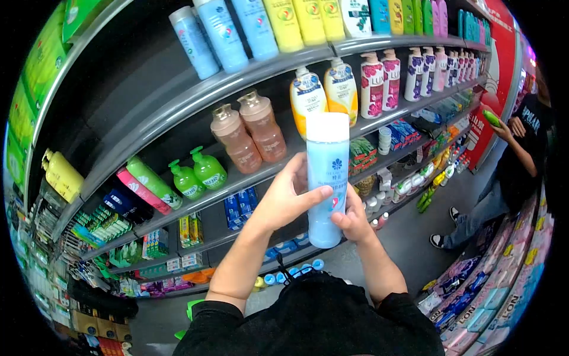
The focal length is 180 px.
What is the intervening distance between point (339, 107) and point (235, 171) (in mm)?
406

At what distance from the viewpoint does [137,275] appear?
902 mm

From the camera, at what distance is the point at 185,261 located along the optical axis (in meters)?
0.959

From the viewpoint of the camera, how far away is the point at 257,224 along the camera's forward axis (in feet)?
0.851

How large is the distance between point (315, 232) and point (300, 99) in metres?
0.326

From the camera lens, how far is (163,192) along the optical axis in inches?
19.42

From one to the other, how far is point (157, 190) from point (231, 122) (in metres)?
0.327

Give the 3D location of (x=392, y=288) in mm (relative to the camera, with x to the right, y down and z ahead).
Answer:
(240, 251, 278)

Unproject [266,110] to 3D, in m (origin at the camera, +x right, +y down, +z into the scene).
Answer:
(-0.039, -0.157, 0.442)

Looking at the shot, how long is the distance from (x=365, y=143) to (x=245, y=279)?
737mm

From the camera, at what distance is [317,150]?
232 mm

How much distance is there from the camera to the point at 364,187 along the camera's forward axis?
0.935 metres

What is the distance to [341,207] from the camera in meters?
0.254

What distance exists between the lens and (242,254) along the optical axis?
27.2cm

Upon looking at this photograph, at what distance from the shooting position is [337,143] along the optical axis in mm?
226

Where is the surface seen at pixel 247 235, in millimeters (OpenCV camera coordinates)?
(-54, 97, 267)
